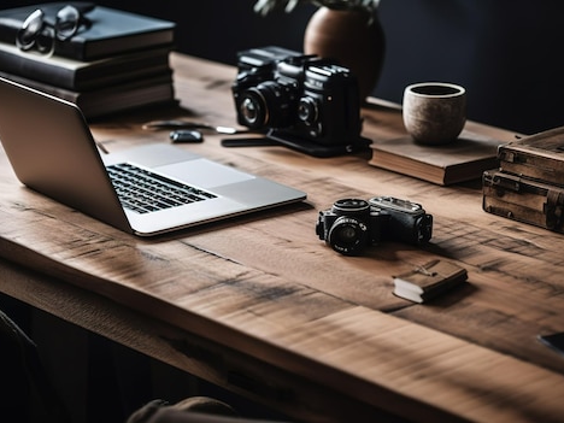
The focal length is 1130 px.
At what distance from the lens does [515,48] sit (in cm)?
252

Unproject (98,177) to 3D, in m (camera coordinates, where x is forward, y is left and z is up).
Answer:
(1.60, 0.26, 0.05)

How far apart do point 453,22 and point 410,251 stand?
3.75ft

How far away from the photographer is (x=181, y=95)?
2470 mm

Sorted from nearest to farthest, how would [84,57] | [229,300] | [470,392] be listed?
[470,392] → [229,300] → [84,57]

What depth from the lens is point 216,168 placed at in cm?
192

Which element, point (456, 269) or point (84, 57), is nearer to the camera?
point (456, 269)

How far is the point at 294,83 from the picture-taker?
206cm

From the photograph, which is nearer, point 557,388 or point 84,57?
point 557,388

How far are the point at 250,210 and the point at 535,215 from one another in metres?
0.43

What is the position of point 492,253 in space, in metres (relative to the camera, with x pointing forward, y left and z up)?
(1.59, -0.30, -0.06)

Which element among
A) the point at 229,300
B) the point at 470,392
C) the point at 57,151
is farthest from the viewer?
the point at 57,151

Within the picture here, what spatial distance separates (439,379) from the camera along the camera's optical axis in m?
1.21

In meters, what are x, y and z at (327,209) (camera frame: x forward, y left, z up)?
(1.76, -0.07, 0.00)

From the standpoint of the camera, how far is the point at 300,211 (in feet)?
5.76

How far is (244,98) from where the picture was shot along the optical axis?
211cm

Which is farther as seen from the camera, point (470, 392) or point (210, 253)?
point (210, 253)

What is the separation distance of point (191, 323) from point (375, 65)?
111 cm

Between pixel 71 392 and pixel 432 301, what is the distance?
100 cm

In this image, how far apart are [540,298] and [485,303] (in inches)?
3.0

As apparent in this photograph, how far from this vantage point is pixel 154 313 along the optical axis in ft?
4.67

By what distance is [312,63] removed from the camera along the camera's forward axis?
81.0 inches

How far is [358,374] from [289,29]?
6.19 feet
